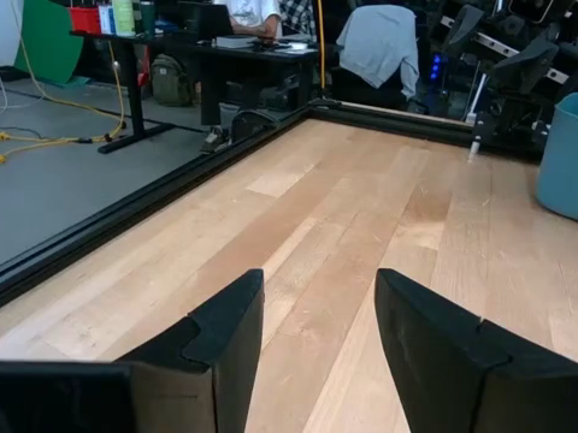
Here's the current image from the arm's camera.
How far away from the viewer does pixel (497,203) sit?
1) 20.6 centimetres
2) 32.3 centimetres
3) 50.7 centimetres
3)

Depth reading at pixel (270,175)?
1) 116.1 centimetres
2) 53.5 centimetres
2)

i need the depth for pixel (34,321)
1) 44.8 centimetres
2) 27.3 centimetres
2)

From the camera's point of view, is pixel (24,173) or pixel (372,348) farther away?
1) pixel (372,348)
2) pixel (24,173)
2)

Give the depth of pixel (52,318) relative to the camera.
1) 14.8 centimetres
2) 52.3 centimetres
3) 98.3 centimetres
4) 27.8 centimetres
4)

